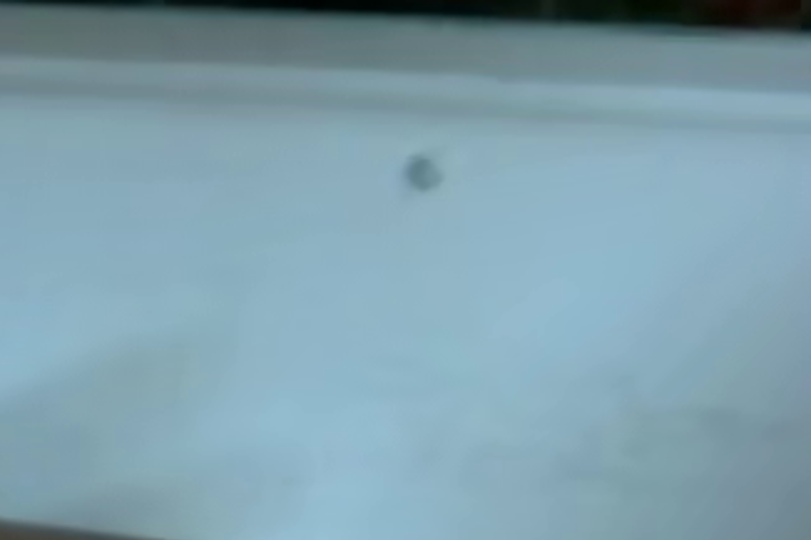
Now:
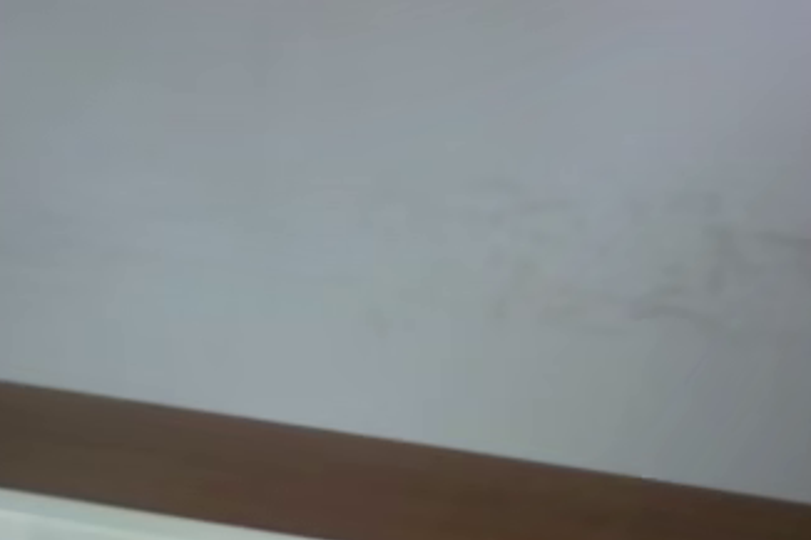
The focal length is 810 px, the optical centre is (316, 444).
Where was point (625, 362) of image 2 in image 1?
[548, 508]
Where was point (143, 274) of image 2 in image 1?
[49, 431]
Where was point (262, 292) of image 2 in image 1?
[174, 448]
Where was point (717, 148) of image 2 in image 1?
[637, 338]
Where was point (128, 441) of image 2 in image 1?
out of view
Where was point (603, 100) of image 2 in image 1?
[512, 294]
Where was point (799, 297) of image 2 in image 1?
[723, 461]
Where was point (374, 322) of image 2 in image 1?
[292, 474]
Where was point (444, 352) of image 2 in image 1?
[366, 497]
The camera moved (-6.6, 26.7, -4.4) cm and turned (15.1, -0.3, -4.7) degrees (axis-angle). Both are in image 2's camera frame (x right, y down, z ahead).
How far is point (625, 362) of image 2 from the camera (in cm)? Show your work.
In image 1: (548, 508)
Lens distortion: small
With the camera's turn undone = (548, 508) rotated by (-15.1, 0.3, 4.7) degrees = (552, 754)
Disparity in y = 754 - 362 = 392 px
Pixels from centre = 754 - 444 = 310 px
Depth = (focal length * move down - pixels from centre * move ahead) / disparity = (810 * 26.7 - 310 * (-4.4)) / 392 = (21627 - (-1364)) / 392 = 22991 / 392 = 58.7 cm
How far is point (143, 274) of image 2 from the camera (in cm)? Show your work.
In image 1: (49, 431)
Lens distortion: small
With the camera's turn undone = (49, 431) rotated by (-15.1, 0.3, 4.7) degrees = (40, 626)
Disparity in y = 626 - 274 = 352 px
Pixels from centre = 626 - 444 = 182 px
Depth = (focal length * move down - pixels from centre * move ahead) / disparity = (810 * 26.7 - 182 * (-4.4)) / 352 = (21627 - (-800.8)) / 352 = 22427.8 / 352 = 63.7 cm
